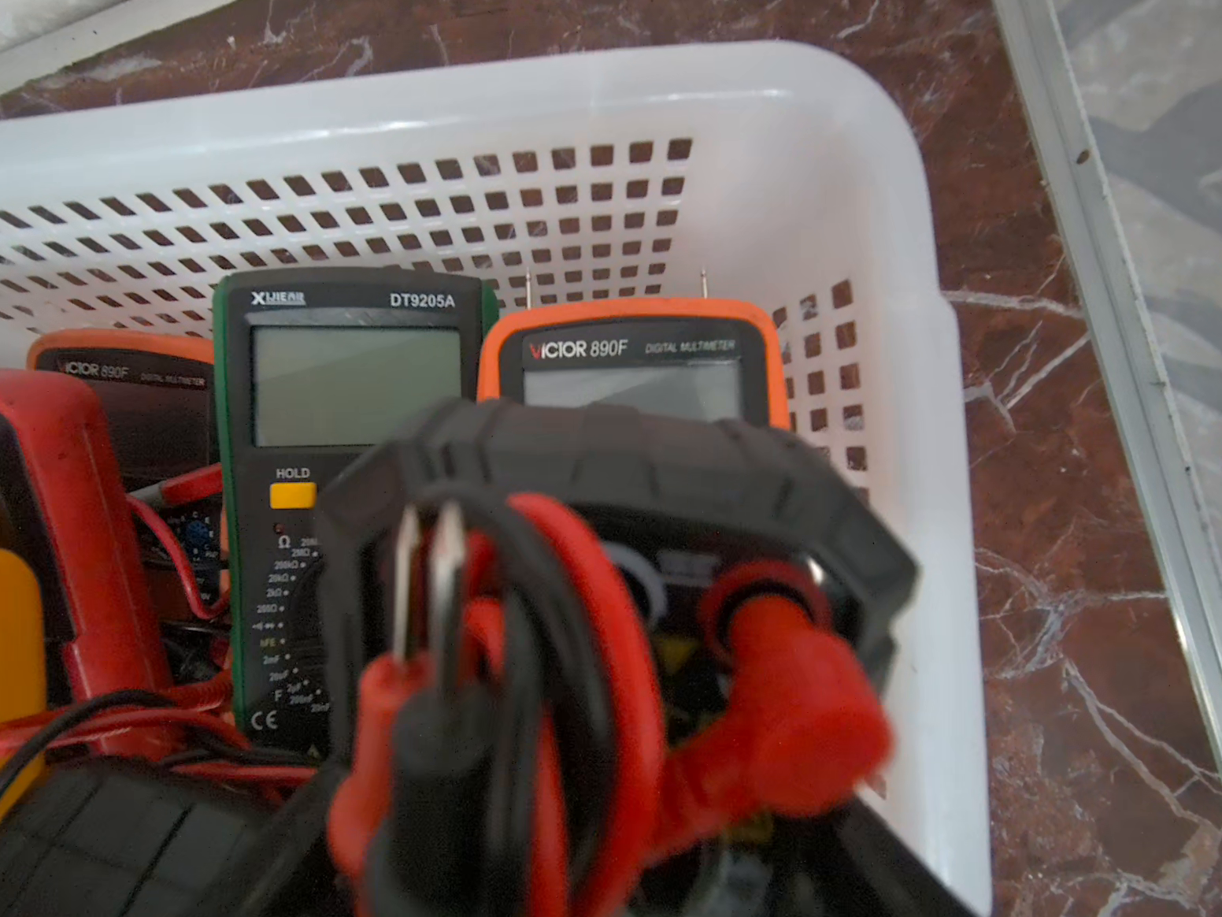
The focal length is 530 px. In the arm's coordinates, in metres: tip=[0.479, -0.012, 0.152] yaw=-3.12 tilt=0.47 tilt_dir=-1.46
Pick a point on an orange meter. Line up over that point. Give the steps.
Orange meter: pixel (637, 349)
Going straight down, the gripper lands at: (587, 579)
Offset right in the image: about 0.015 m
Offset up in the image: about 0.077 m
Image right, in the arm's axes = (cos(yaw), sin(yaw)) = (cos(-3.12), sin(-3.12)) = (-1.000, -0.022)
Image up, in the arm's axes = (-sin(yaw), cos(yaw)) = (0.022, -1.000)
Move = offset right * image right + offset up * image up = 0.015 * (-1.000, -0.022) + 0.077 * (0.022, -1.000) = (-0.013, -0.077) m
Target = tip + move = (0.479, -0.012) + (-0.013, -0.077) = (0.466, -0.089) m
Length of the move = sqrt((-0.013)^2 + (-0.077)^2) = 0.078 m
Lined up to begin with (within 0.02 m)? 0.078 >= 0.02, so no
